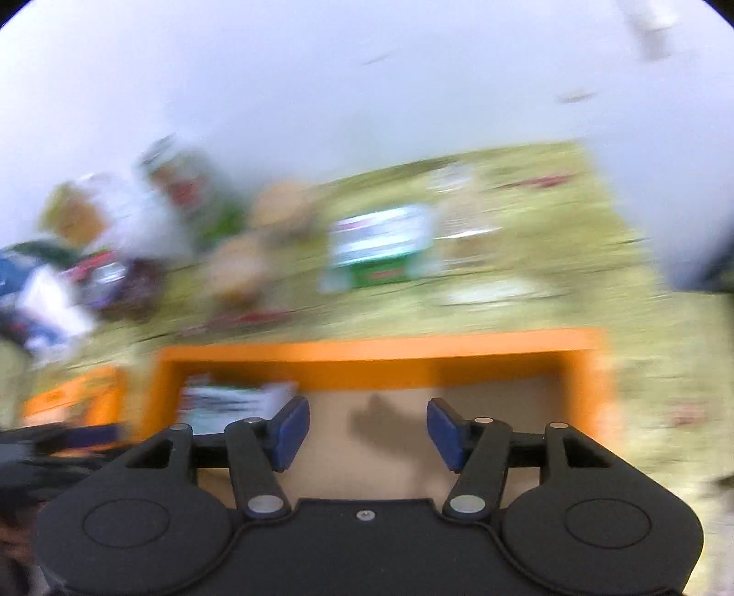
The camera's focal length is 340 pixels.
[request] Can you measure point (492,347) to point (311,216) in centimeters?
[reply] roughly 25.3 centimeters
[request] Say the depth of point (603,179). I need it in centimeters.
[reply] roughly 29.1 centimeters
[request] Point (202,456) vs point (492,347): is the first one farther from the camera? Reply YES or NO.
[reply] NO
[request] Is it point (230,52) or point (543,118) that's farther from the camera?
[reply] point (543,118)
[request] Tell me which of point (311,216) and point (618,360) sits nearer to the lens.
[reply] point (618,360)
